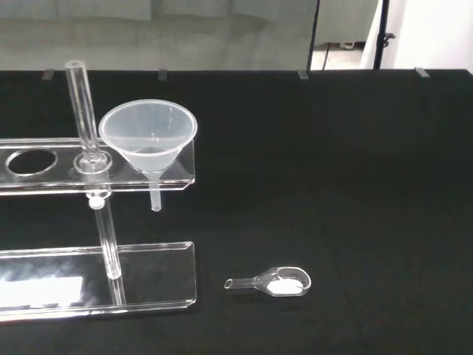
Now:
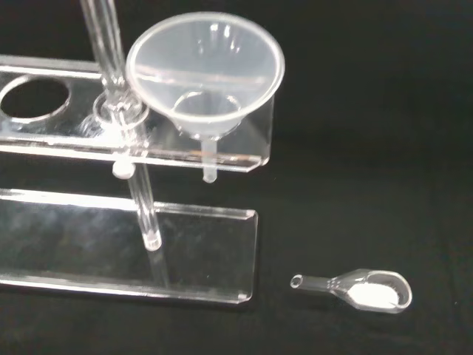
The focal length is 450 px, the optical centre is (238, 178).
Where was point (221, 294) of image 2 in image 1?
[172, 303]
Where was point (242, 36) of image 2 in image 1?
[170, 111]
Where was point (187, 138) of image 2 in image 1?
[139, 174]
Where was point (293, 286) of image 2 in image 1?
[226, 287]
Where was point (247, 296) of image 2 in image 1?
[193, 300]
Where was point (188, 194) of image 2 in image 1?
[138, 236]
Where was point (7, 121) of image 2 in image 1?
[15, 176]
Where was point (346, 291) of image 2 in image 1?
[266, 286]
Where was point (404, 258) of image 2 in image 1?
[304, 260]
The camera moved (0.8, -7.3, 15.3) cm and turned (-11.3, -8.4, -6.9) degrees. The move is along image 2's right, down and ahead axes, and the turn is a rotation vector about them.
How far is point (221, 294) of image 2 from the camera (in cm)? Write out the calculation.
In image 1: (172, 303)
Lens distortion: small
Without the rotation = (172, 303) rotated by (11.3, 8.4, 6.9) degrees = (231, 206)
Parallax in y = 206 - 294 = -88 px
Pixels from centre = 206 - 178 = 28 px
Depth = (focal length * move down - pixels from centre * move ahead) / parallax = (450 * (-7.3) - 28 * 15.3) / (-88) = (-3285 - 428.4) / (-88) = -3713.4 / (-88) = 42.2 cm
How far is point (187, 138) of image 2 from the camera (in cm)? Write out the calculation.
In image 1: (139, 174)
Lens distortion: small
Without the rotation = (139, 174) rotated by (11.3, 8.4, 6.9) degrees = (212, 77)
Parallax in y = 77 - 138 = -61 px
Pixels from centre = 77 - 178 = -101 px
Depth = (focal length * move down - pixels from centre * move ahead) / parallax = (450 * (-7.3) - (-101) * 15.3) / (-61) = (-3285 - (-1545.3)) / (-61) = -1739.7 / (-61) = 28.5 cm
